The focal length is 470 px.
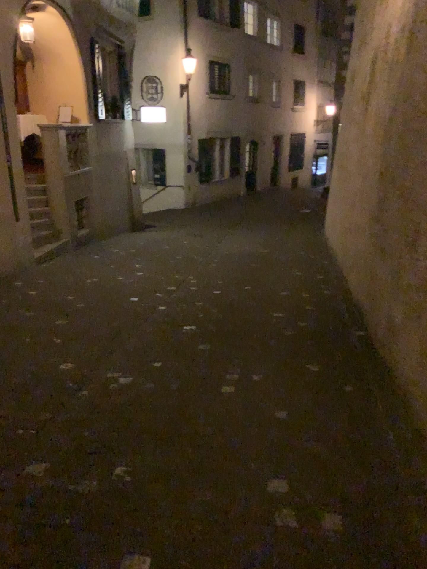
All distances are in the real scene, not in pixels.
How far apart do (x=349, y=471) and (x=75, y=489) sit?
126 cm

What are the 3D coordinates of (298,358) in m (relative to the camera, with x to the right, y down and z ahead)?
(0.67, 0.62, 3.67)

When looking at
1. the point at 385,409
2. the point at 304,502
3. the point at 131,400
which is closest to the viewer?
the point at 304,502

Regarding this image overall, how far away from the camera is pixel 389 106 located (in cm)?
388

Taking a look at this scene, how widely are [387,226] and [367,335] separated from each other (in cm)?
106

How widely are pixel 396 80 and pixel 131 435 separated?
10.7ft

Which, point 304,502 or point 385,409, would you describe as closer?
point 304,502

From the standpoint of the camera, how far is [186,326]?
448cm

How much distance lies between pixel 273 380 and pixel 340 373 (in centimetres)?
50

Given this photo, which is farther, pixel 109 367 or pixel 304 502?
pixel 109 367

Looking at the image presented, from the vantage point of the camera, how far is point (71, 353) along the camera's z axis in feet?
12.4

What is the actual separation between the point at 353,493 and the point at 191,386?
137 centimetres

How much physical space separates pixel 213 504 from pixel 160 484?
11.0 inches

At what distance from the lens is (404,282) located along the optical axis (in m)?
2.88

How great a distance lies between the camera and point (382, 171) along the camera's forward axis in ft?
12.7

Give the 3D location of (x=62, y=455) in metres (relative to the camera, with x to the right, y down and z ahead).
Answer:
(-0.76, 0.90, 2.38)

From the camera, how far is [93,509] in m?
1.96

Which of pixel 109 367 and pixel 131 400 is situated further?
pixel 109 367

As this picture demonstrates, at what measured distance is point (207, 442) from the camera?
2.47m

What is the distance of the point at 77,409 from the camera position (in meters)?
2.87

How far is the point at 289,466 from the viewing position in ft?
7.38

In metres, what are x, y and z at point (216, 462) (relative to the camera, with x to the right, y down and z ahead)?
(0.02, 0.90, 2.29)

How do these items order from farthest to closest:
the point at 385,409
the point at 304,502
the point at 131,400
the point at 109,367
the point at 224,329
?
the point at 224,329, the point at 109,367, the point at 131,400, the point at 385,409, the point at 304,502
